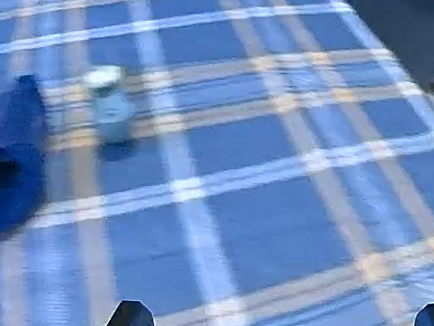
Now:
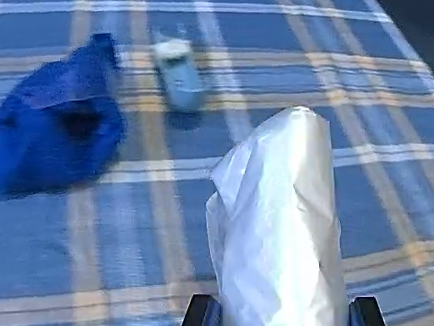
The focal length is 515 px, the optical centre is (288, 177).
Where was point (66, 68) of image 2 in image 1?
out of view
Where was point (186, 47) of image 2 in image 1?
[116, 74]
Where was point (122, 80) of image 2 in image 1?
[53, 118]
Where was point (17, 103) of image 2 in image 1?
out of view
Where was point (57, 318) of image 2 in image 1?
out of view
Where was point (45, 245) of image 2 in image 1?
out of view
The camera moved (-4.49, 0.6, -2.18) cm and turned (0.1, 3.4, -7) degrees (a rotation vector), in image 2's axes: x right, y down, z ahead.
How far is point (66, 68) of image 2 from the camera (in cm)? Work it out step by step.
Match in image 1: out of view, so can't triangulate
Depth ≈ 22.3 cm
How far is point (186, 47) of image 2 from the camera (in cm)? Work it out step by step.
Match in image 1: (116, 74)
Lens distortion: too large to triangulate
Depth ≈ 28.9 cm
